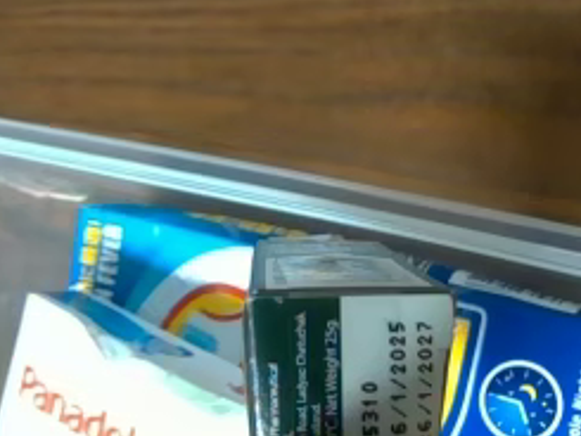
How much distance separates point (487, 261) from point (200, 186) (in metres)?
0.107

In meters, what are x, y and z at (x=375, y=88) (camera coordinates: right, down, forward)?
(0.028, -0.041, 0.248)

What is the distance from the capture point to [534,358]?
0.188 metres

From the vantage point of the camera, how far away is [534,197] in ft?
0.729

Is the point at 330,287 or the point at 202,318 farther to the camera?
the point at 202,318

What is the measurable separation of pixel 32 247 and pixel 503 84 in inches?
7.49

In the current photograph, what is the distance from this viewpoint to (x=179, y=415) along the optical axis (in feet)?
0.657

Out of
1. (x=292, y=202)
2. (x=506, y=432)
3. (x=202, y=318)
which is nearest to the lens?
(x=506, y=432)

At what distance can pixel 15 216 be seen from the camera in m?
0.314

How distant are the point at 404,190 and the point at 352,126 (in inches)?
1.10

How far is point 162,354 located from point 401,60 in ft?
0.383

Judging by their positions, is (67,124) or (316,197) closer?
(316,197)

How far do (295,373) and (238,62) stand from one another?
0.204 metres

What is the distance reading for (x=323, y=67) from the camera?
0.258m

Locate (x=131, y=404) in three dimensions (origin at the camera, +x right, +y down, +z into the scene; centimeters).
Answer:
(-4.2, 5.0, 20.8)

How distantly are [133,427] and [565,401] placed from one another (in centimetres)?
11.2

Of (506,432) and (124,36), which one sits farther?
(124,36)

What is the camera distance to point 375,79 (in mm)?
249

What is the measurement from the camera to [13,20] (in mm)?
323

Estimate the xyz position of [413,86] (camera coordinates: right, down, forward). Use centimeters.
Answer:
(3.9, -4.1, 24.3)

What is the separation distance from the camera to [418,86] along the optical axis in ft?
0.793

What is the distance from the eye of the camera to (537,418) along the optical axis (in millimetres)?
186

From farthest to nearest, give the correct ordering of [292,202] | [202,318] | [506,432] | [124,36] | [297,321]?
[124,36] → [292,202] → [202,318] → [506,432] → [297,321]
